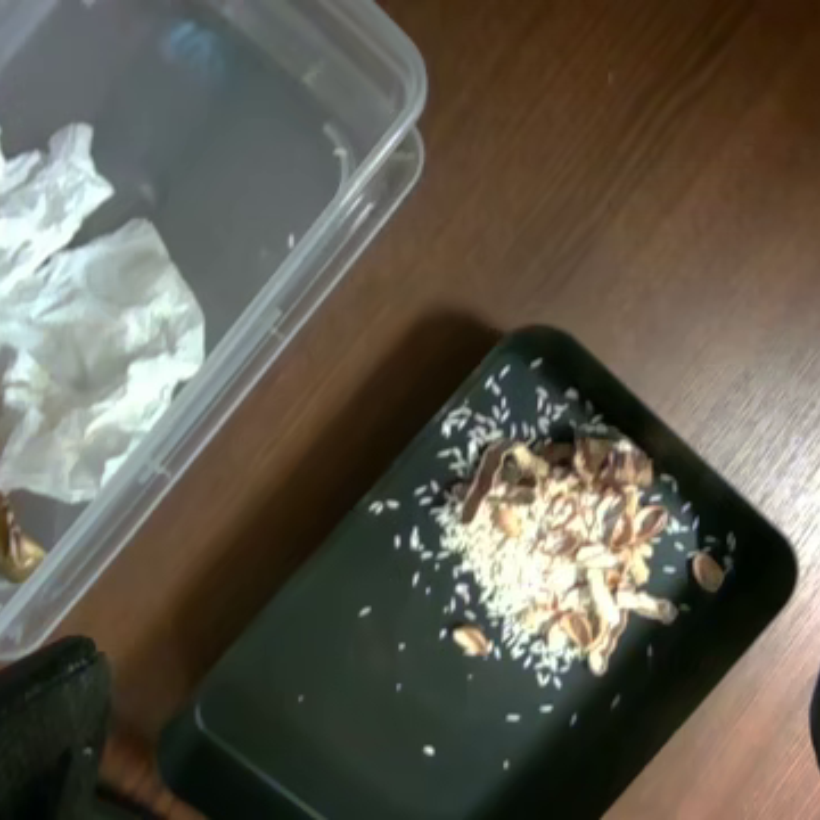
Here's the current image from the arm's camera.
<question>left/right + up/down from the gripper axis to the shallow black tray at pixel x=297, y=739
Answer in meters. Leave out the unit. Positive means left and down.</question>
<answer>(+0.080, +0.232)</answer>
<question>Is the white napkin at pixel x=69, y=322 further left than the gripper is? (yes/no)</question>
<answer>yes</answer>
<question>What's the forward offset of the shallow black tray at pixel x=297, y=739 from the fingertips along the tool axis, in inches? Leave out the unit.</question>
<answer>7.6</answer>
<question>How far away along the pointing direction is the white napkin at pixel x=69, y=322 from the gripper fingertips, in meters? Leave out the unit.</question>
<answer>0.238</answer>
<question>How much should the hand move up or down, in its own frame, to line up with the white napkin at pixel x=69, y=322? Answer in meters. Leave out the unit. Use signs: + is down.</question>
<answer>+0.029</answer>
